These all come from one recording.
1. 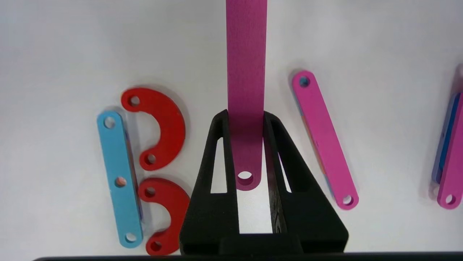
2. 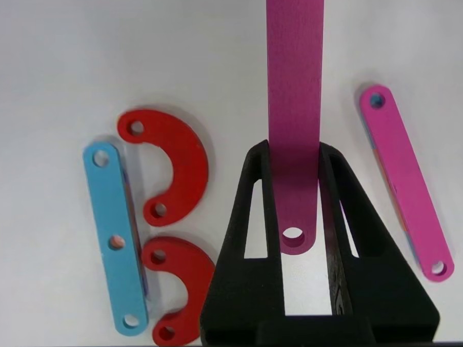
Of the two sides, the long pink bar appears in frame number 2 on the right.
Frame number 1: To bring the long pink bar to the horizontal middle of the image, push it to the left.
